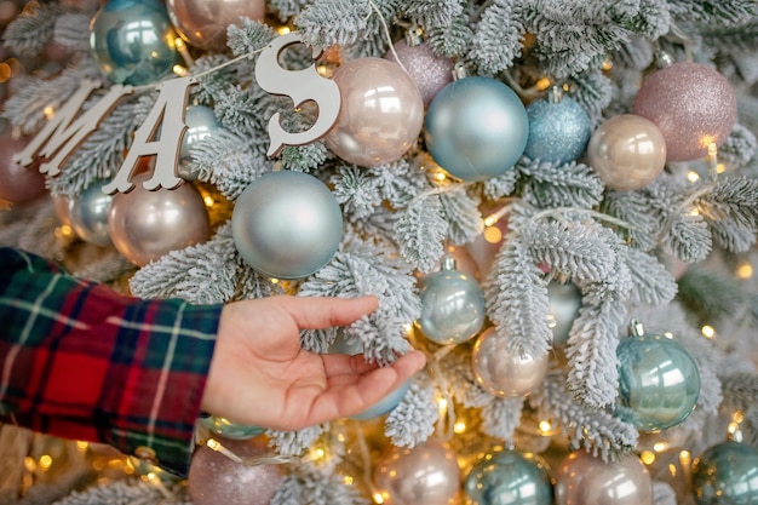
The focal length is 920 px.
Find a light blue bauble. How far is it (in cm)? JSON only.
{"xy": [287, 224], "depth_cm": 65.6}
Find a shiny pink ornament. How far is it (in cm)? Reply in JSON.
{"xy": [375, 113], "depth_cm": 67.2}
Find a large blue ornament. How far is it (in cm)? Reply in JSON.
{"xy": [655, 382], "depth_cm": 73.6}
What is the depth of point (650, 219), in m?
0.778
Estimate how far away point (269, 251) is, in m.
0.663
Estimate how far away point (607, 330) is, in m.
0.716
